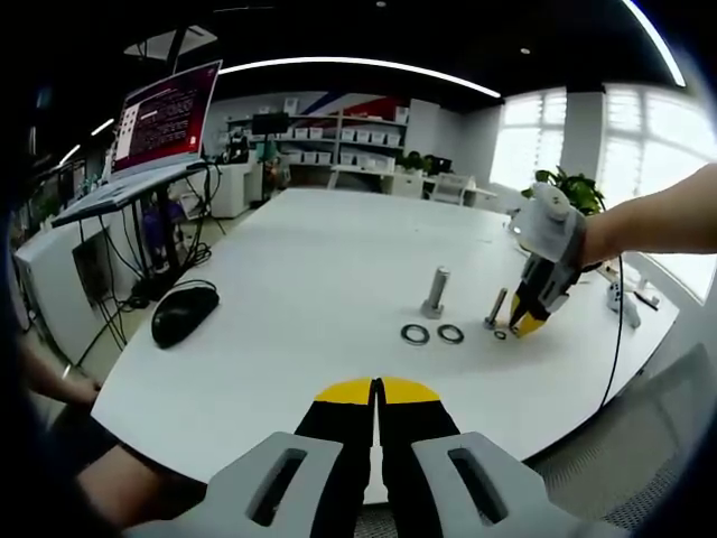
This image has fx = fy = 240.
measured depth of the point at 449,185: 2.903m.
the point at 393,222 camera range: 0.705m.
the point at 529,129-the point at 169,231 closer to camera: The point at 169,231.
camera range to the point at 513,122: 2.751m.
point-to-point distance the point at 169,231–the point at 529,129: 3.969m.
